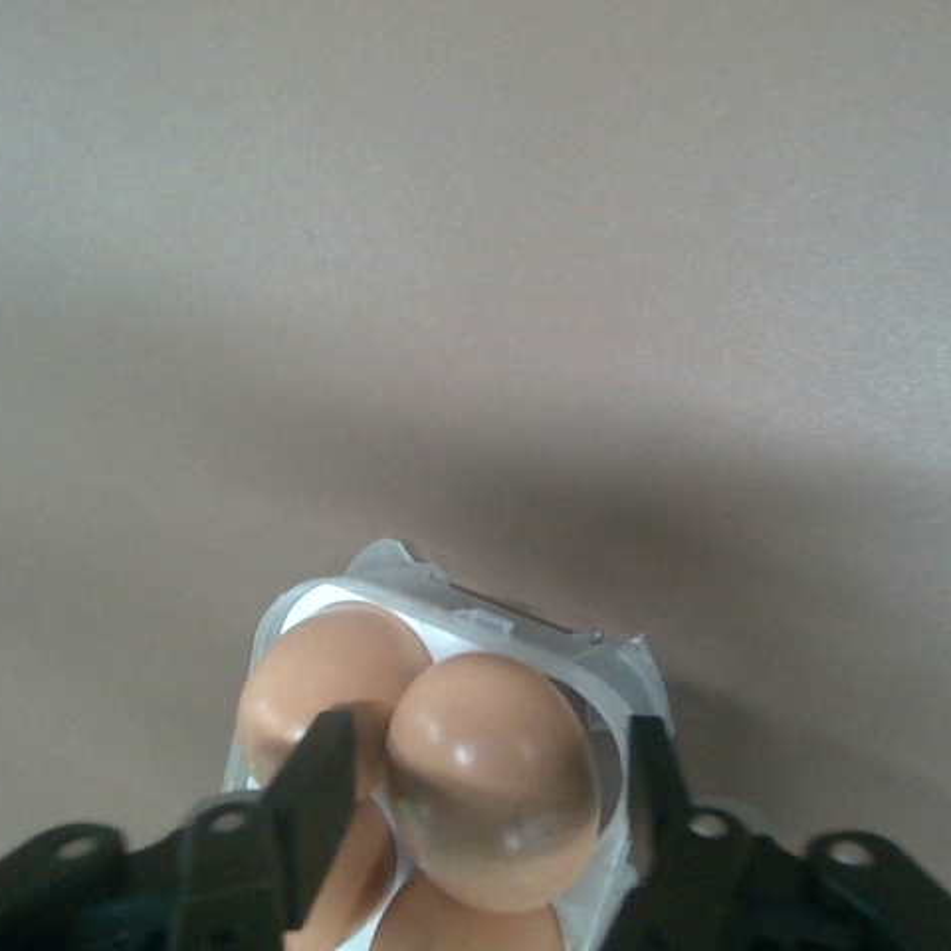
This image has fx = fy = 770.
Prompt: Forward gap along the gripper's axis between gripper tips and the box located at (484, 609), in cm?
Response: The box located at (484, 609): 4.1 cm.

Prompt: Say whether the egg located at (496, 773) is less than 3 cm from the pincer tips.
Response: yes

